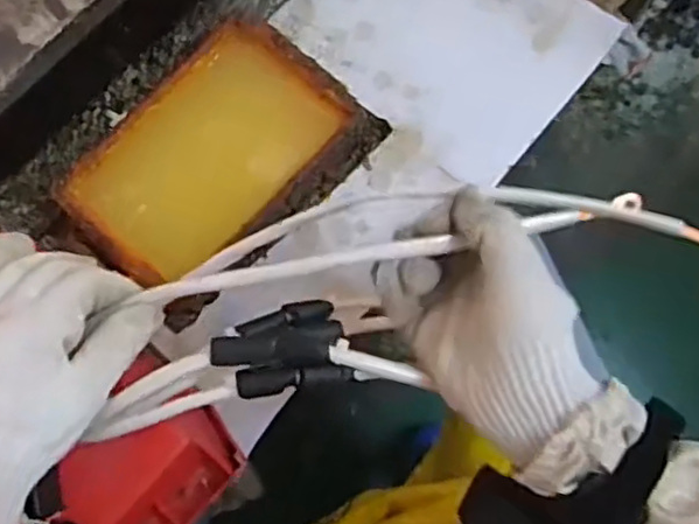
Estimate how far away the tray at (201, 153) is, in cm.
57.2
